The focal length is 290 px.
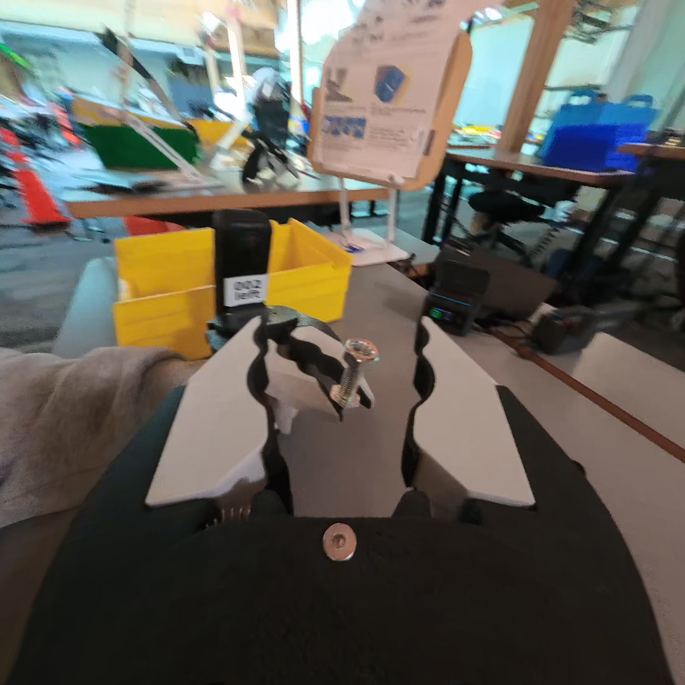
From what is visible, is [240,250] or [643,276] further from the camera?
[643,276]

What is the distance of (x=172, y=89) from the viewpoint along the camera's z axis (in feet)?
14.97

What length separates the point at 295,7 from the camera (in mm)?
4616

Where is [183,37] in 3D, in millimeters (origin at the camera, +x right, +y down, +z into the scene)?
(-2539, -4881, 4601)

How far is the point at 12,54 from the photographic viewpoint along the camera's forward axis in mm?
3998

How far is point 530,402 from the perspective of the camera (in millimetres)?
341

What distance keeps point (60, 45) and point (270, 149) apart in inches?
251.39

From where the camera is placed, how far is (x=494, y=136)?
3623 millimetres

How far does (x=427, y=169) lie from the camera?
0.54 meters

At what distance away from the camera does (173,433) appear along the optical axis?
0.246 feet

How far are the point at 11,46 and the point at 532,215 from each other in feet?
23.10

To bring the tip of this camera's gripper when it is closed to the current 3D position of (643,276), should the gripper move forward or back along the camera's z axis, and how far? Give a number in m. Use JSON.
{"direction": "forward", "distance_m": 2.009}

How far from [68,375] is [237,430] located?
0.867ft

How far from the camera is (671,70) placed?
93.57 inches

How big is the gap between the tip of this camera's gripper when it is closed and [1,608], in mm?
289

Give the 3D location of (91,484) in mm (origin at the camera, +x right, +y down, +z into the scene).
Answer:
(-205, 116, 235)

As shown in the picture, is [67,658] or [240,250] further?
[240,250]

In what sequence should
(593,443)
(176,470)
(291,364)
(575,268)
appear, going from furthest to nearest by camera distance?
(575,268), (593,443), (291,364), (176,470)

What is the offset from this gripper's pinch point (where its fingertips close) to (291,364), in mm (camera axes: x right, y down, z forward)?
(-32, 27, 30)

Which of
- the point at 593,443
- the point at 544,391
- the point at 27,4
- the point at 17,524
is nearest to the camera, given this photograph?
the point at 17,524

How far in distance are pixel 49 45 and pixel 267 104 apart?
4.83m

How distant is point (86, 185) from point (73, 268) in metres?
1.92

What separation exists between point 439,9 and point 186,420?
0.83m

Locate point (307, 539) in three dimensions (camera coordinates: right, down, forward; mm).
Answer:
(-6, 35, 51)

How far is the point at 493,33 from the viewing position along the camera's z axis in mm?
3402

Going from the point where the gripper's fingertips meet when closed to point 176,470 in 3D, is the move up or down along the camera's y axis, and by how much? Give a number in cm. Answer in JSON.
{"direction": "down", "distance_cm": 4.3}

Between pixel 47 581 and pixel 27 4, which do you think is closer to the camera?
pixel 47 581
